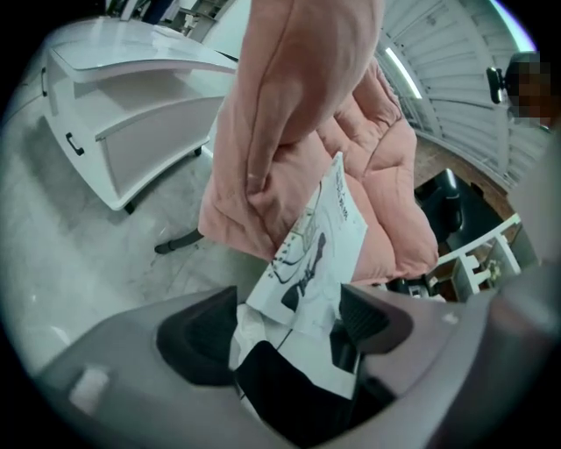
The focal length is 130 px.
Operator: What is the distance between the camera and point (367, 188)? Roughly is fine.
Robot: 427 millimetres
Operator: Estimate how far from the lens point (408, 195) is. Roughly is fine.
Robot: 340 millimetres
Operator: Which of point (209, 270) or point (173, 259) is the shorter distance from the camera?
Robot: Point (173, 259)
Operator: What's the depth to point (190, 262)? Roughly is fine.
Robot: 367 millimetres
